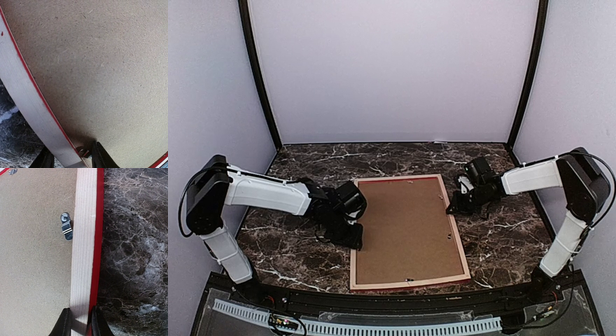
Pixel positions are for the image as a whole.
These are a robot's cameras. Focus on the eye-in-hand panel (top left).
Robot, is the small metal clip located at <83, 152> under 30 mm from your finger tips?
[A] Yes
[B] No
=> A
